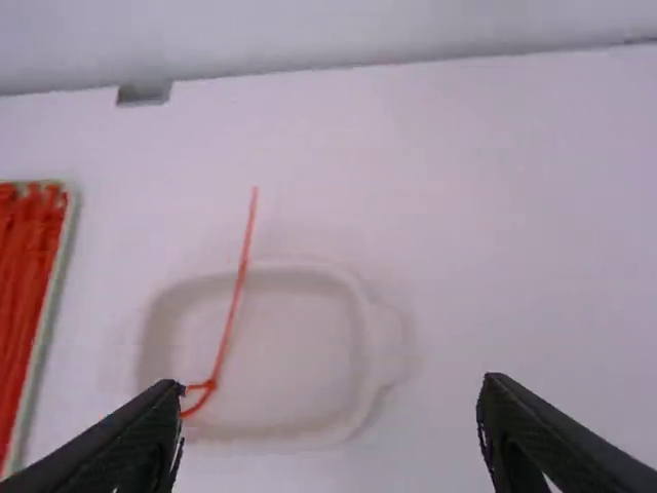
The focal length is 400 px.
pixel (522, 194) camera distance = 39 cm.
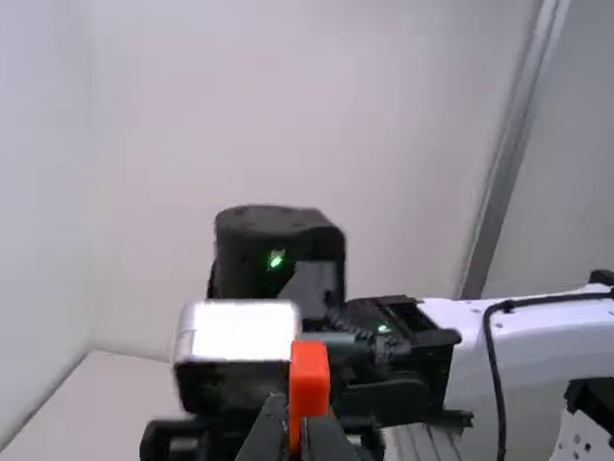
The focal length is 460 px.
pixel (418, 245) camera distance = 94 cm.
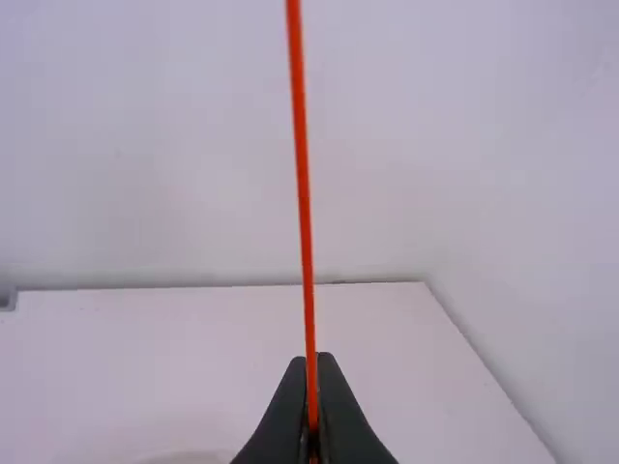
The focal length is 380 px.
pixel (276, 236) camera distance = 62 cm.
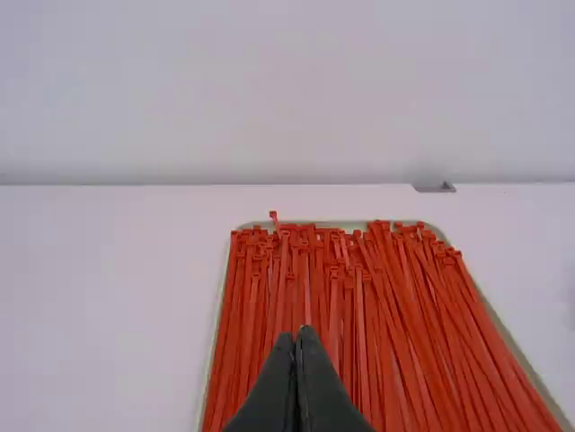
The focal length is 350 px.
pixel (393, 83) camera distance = 52 cm.
